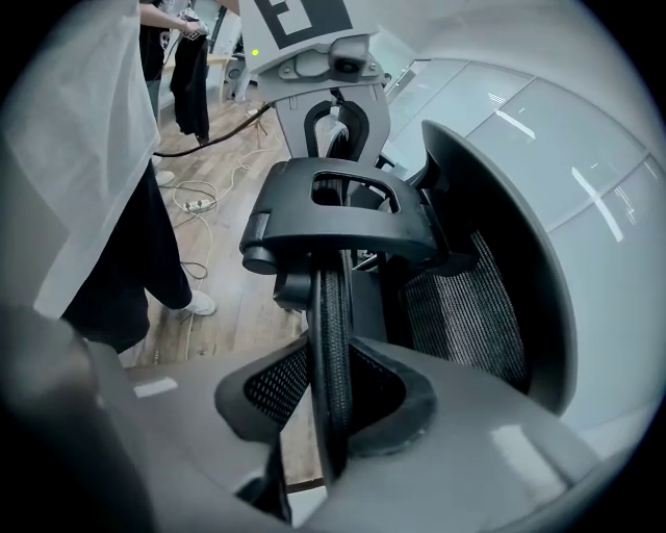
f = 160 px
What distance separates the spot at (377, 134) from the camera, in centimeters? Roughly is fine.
13
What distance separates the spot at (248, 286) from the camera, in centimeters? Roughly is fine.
84
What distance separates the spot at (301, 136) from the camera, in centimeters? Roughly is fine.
13
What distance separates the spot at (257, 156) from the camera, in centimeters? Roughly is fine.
127
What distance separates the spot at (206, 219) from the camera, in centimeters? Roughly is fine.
84
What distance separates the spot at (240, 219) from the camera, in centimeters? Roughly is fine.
97
